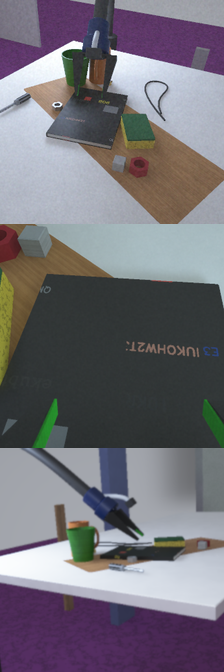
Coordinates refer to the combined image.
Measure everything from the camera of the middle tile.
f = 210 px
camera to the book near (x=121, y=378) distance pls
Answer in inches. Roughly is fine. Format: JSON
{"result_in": 6}

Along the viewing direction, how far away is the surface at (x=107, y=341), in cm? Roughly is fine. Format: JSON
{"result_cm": 16}

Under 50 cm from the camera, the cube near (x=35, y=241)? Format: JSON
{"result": true}

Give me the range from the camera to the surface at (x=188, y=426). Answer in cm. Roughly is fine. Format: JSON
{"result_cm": 13}

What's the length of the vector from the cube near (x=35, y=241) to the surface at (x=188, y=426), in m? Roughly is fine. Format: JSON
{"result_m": 0.22}

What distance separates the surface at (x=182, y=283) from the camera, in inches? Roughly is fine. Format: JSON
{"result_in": 7}

